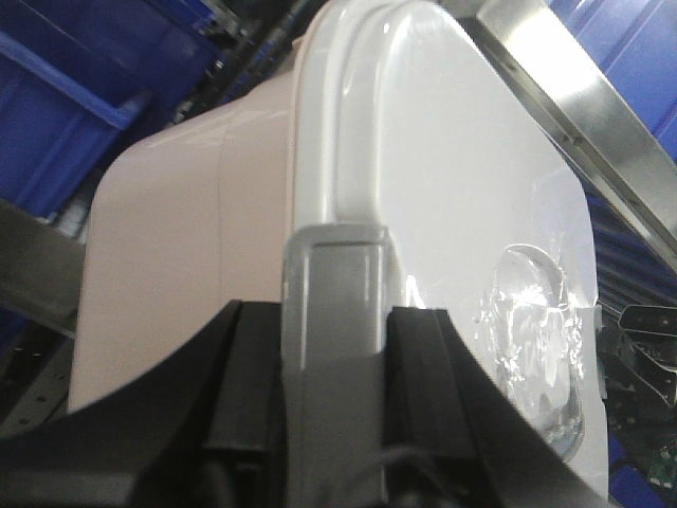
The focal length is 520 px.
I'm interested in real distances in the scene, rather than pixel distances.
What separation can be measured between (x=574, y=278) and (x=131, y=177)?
213 mm

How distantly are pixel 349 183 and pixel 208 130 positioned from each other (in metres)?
0.092

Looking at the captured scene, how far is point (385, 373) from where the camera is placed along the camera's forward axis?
0.098 m

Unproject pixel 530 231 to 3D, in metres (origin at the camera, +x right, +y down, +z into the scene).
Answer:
(0.087, 0.001, 0.224)

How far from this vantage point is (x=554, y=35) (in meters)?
0.523

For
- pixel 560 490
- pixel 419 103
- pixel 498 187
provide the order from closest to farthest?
1. pixel 560 490
2. pixel 419 103
3. pixel 498 187

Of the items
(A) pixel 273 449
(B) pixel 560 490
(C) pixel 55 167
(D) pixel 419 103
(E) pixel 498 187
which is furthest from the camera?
(C) pixel 55 167

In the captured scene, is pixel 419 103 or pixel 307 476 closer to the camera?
pixel 307 476

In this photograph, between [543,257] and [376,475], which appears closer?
[376,475]

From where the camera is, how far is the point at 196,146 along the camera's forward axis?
18.6 centimetres

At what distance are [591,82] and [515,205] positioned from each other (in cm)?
42.6

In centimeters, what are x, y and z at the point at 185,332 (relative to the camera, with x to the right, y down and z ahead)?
(-4.5, 3.3, 16.7)

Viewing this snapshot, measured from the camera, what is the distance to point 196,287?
165 millimetres

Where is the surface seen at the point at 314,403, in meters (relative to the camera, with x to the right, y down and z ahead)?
(-0.002, 0.032, 0.096)

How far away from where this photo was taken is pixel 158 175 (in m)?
0.197

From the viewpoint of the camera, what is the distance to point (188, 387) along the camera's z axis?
77mm

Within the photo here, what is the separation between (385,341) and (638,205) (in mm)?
650

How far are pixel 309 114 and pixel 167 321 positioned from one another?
9.5 cm

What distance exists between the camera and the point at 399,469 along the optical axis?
78 mm

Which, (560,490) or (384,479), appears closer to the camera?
(560,490)

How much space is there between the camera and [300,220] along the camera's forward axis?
0.117 meters

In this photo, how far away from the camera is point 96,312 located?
0.724 feet

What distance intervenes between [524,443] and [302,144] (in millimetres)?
72
